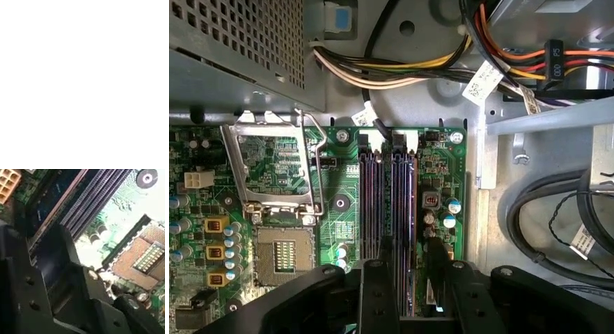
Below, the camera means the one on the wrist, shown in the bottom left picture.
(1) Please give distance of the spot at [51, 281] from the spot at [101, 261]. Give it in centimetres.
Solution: 7.6cm.
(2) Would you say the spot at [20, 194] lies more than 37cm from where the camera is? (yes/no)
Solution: No.
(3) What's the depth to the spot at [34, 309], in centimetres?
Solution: 8.3cm.
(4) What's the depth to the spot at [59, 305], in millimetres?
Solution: 116mm.
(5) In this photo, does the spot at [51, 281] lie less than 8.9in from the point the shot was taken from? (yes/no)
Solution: Yes.
